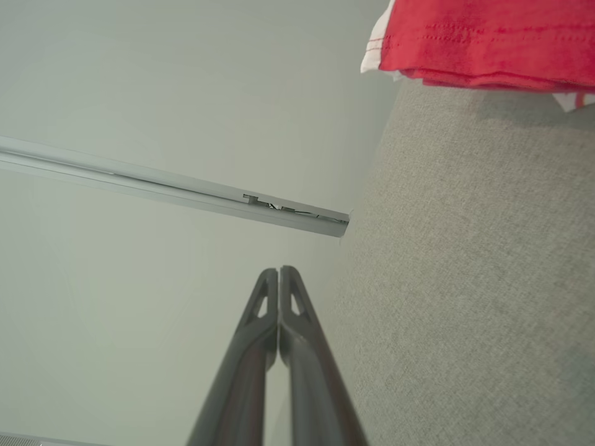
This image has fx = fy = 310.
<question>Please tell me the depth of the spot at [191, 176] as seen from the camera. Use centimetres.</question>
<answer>~68.0cm</answer>
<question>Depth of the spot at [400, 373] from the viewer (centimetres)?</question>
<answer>~22.2cm</answer>
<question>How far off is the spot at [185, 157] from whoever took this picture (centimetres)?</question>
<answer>~66.3cm</answer>
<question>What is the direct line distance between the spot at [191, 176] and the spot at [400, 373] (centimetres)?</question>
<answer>~59.5cm</answer>
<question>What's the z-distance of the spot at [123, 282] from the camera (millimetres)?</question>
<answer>~741mm</answer>
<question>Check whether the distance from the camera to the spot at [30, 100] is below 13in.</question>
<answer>No</answer>
